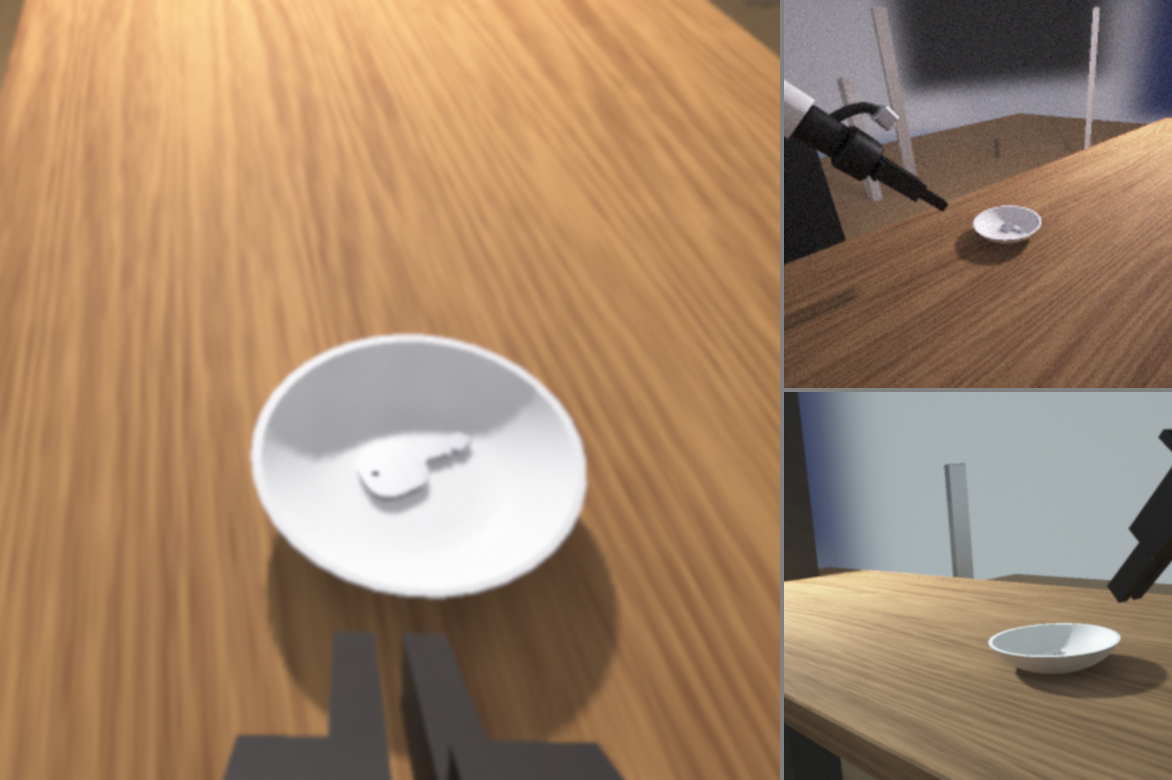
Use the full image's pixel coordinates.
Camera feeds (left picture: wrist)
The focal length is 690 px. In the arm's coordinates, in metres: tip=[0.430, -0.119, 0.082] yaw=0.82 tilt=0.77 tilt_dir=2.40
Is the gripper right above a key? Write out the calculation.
Key: at (403, 463)
Going straight down, the gripper lands at: (370, 772)
Gap right in the picture: about 0.012 m
Gap up in the picture: about 0.110 m
Picture right, in the arm's axes = (cos(yaw), sin(yaw)) = (cos(0.82), sin(0.82)) = (0.682, 0.731)
Picture up, in the arm's axes = (-sin(yaw), cos(yaw)) = (-0.731, 0.682)
Move = gap right * picture right + gap up * picture up = 0.012 * (0.682, 0.731) + 0.110 * (-0.731, 0.682) = (-0.072, 0.084) m
New position = tip + move = (0.430, -0.119) + (-0.072, 0.084) = (0.358, -0.035) m
Distance to move = sqrt((-0.072)^2 + 0.084^2) = 0.111 m
Lined up (within 0.02 m)? 0.111 >= 0.02, so no
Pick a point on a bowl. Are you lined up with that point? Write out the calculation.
Bowl: at (462, 495)
Going straight down, the gripper lands at: (370, 772)
Gap right in the picture: about 0.035 m
Gap up in the picture: about 0.099 m
Picture right, in the arm's axes = (cos(yaw), sin(yaw)) = (cos(0.82), sin(0.82)) = (0.682, 0.731)
Picture up, in the arm's axes = (-sin(yaw), cos(yaw)) = (-0.731, 0.682)
Move = gap right * picture right + gap up * picture up = 0.035 * (0.682, 0.731) + 0.099 * (-0.731, 0.682) = (-0.048, 0.093) m
New position = tip + move = (0.430, -0.119) + (-0.048, 0.093) = (0.382, -0.026) m
Distance to move = sqrt((-0.048)^2 + 0.093^2) = 0.105 m
Lined up (within 0.02 m)? 0.105 >= 0.02, so no
